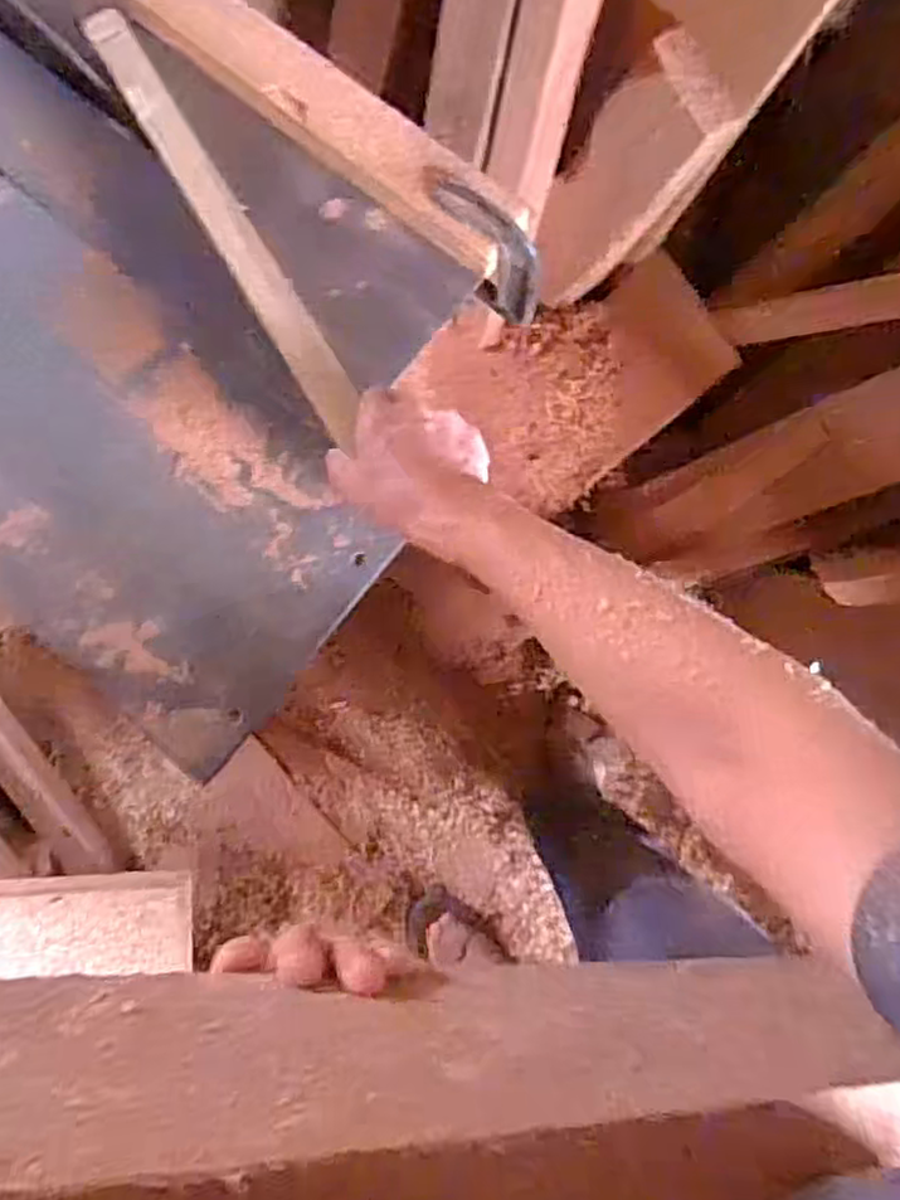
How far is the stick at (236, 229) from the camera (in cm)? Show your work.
Edge pixels: (98, 12), (354, 432)
True span ≈ 37.3 cm
Span in the image = sqrt((354 - 98)^2 + (432 - 12)^2) = 492 px
Focal length ≈ 840 px
Depth = focal length * true span / span in the image = 840 * 37.3 / 492 = 63.7 cm
